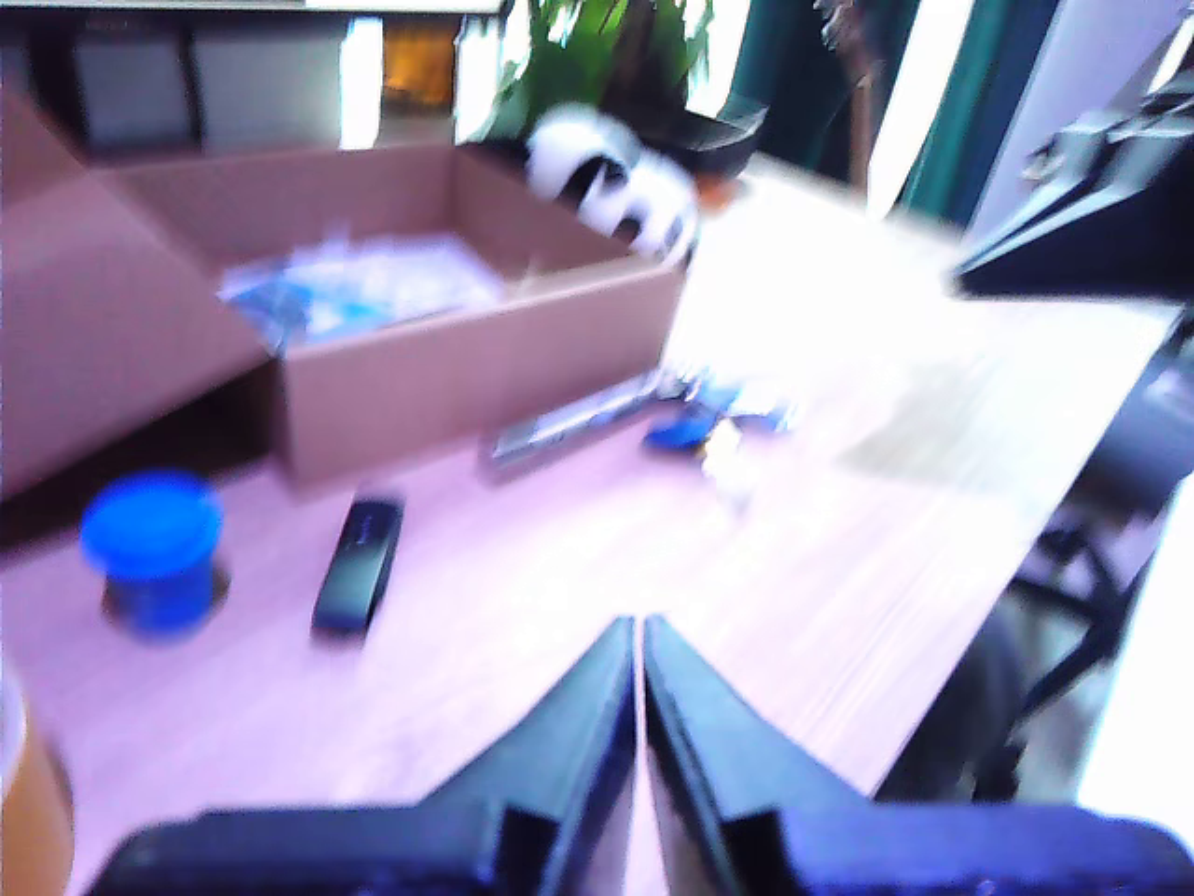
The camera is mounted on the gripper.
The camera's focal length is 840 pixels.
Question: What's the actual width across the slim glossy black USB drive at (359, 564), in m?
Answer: around 0.020 meters

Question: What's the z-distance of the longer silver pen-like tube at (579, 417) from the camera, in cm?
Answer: around 37.5 centimeters

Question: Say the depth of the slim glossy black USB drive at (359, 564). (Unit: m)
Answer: around 0.283 meters

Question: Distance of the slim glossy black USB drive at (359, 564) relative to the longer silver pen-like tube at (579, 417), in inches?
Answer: around 5.0 inches

